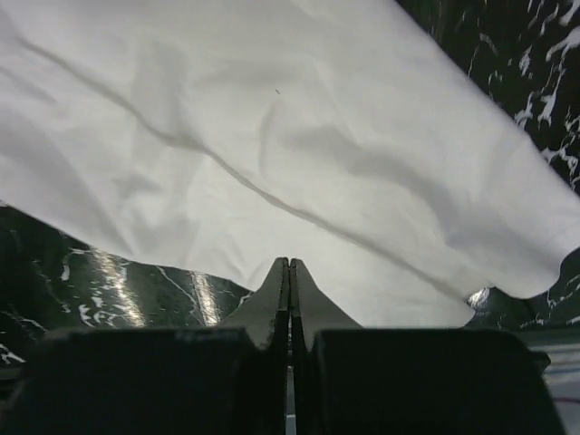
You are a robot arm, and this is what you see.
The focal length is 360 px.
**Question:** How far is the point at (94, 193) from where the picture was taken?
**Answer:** approx. 8 inches

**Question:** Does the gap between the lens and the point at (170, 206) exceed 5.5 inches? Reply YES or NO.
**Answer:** YES

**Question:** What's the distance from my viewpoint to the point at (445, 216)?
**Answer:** approx. 11 inches

